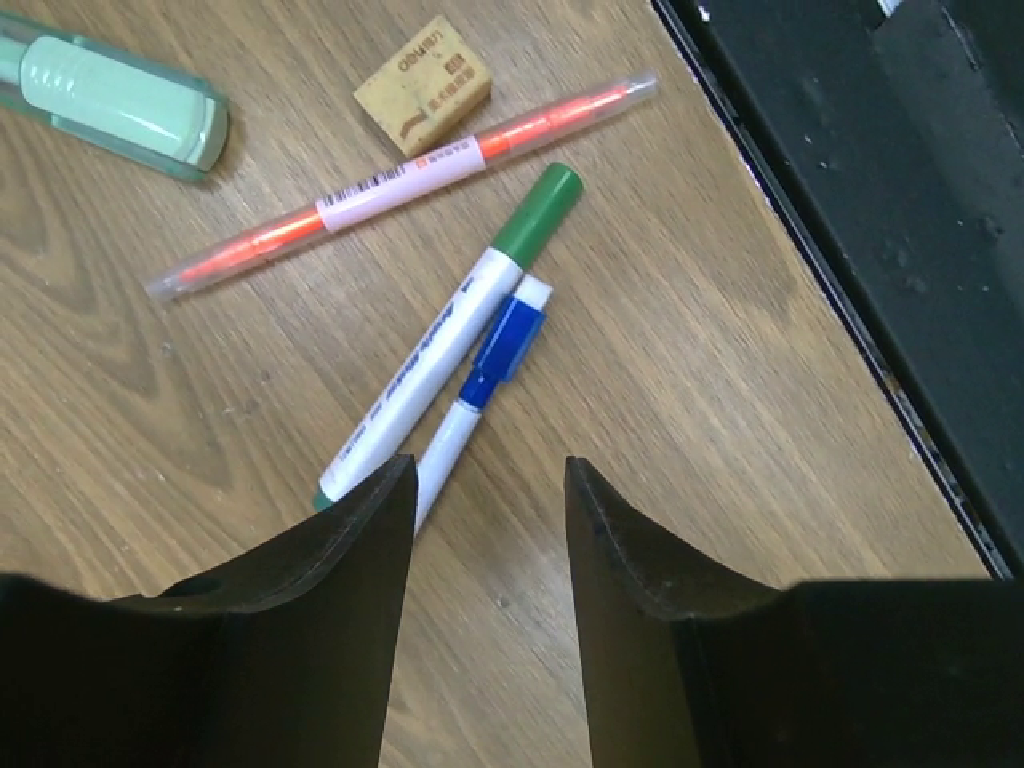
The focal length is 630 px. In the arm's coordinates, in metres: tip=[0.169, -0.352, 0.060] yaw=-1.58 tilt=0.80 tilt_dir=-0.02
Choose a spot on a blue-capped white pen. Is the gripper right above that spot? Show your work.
Blue-capped white pen: pixel (480, 376)
Spot straight below the gripper: (494, 442)
Error right in the picture ≈ -0.003 m
Error up in the picture ≈ 0.021 m
Picture right, in the arm's axes = (cos(yaw), sin(yaw)) = (cos(-1.58), sin(-1.58)) = (-0.009, -1.000)
Picture up, in the arm's axes = (-sin(yaw), cos(yaw)) = (1.000, -0.009)
Move = error right × picture right + error up × picture up = -0.003 × (-0.009, -1.000) + 0.021 × (1.000, -0.009) = (0.021, 0.003) m
Target = tip + move = (0.169, -0.352) + (0.021, 0.003) = (0.190, -0.349) m
Distance to move = √(0.021² + 0.003²) = 0.021 m
Lined up (within 0.02 m)? 0.021 ≥ 0.02, so no
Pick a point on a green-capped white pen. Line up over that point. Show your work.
Green-capped white pen: pixel (448, 328)
Spot straight below the gripper: (494, 442)
Error right in the picture ≈ -0.012 m
Error up in the picture ≈ 0.035 m
Picture right, in the arm's axes = (cos(yaw), sin(yaw)) = (cos(-1.58), sin(-1.58)) = (-0.009, -1.000)
Picture up, in the arm's axes = (-sin(yaw), cos(yaw)) = (1.000, -0.009)
Move = error right × picture right + error up × picture up = -0.012 × (-0.009, -1.000) + 0.035 × (1.000, -0.009) = (0.035, 0.012) m
Target = tip + move = (0.169, -0.352) + (0.035, 0.012) = (0.204, -0.340) m
Distance to move = √(0.035² + 0.012²) = 0.037 m
Lined up before moving (within 0.02 m)? 0.037 ≥ 0.02, so no
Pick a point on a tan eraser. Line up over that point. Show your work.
Tan eraser: pixel (423, 85)
Spot straight below the gripper: (494, 442)
Error right in the picture ≈ -0.018 m
Error up in the picture ≈ 0.100 m
Picture right, in the arm's axes = (cos(yaw), sin(yaw)) = (cos(-1.58), sin(-1.58)) = (-0.009, -1.000)
Picture up, in the arm's axes = (-sin(yaw), cos(yaw)) = (1.000, -0.009)
Move = error right × picture right + error up × picture up = -0.018 × (-0.009, -1.000) + 0.100 × (1.000, -0.009) = (0.100, 0.017) m
Target = tip + move = (0.169, -0.352) + (0.100, 0.017) = (0.269, -0.335) m
Distance to move = √(0.100² + 0.017²) = 0.101 m
Lined up before moving (within 0.02 m)? 0.101 ≥ 0.02, so no
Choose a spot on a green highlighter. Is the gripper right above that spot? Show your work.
Green highlighter: pixel (111, 106)
Spot straight below the gripper: (494, 442)
Error right in the picture ≈ -0.101 m
Error up in the picture ≈ 0.094 m
Picture right, in the arm's axes = (cos(yaw), sin(yaw)) = (cos(-1.58), sin(-1.58)) = (-0.009, -1.000)
Picture up, in the arm's axes = (-sin(yaw), cos(yaw)) = (1.000, -0.009)
Move = error right × picture right + error up × picture up = -0.101 × (-0.009, -1.000) + 0.094 × (1.000, -0.009) = (0.095, 0.100) m
Target = tip + move = (0.169, -0.352) + (0.095, 0.100) = (0.264, -0.252) m
Distance to move = √(0.095² + 0.100²) = 0.138 m
Lined up (within 0.02 m)? 0.138 ≥ 0.02, so no
